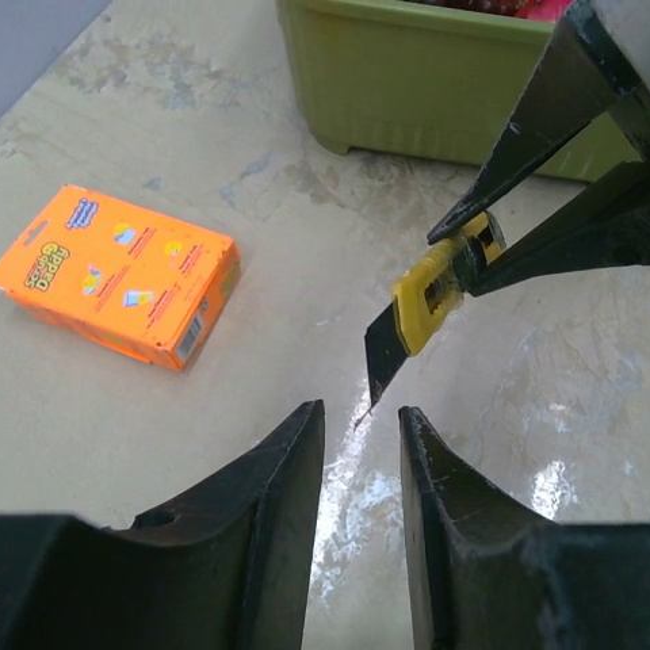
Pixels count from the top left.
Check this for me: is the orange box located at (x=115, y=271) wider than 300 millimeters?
no
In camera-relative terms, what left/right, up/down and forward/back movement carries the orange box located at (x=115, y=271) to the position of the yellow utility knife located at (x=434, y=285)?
right 218 millimeters, down 28 millimeters and back 210 millimeters
